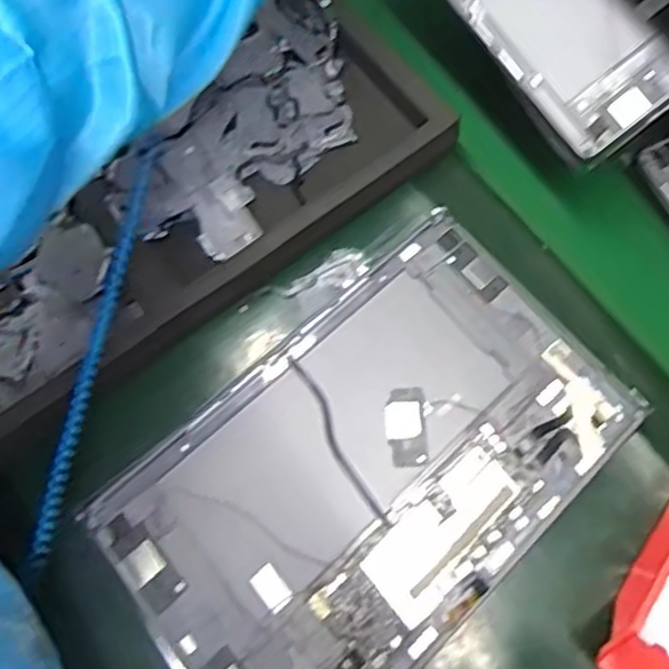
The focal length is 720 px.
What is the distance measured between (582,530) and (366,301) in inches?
6.99

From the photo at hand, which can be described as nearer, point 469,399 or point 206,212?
point 469,399

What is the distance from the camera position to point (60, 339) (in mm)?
436

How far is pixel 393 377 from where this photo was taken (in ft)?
1.37

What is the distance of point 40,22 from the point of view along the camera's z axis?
0.27 m

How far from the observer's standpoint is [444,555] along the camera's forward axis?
1.284 feet

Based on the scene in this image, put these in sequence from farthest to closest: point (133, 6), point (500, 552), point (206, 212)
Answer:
point (206, 212), point (500, 552), point (133, 6)

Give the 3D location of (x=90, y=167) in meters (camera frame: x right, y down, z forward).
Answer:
(-0.103, -0.073, 0.309)

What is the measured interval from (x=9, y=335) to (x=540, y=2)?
0.37m

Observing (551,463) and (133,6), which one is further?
(551,463)

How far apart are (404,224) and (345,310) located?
0.213 ft

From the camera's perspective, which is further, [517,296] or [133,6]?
[517,296]

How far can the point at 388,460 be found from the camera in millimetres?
406

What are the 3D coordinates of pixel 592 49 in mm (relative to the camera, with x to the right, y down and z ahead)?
(154, -169, 389)

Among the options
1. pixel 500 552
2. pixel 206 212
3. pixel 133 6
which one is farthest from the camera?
pixel 206 212

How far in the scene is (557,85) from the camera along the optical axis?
1.304 ft

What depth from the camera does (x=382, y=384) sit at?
41.6cm

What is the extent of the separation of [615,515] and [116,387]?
295mm

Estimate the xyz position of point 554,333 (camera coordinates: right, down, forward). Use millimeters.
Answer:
(130, -2, 416)

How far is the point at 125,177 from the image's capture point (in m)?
0.45

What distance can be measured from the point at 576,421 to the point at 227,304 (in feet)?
0.70

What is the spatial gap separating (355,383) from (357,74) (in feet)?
0.71

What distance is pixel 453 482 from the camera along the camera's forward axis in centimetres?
40.0
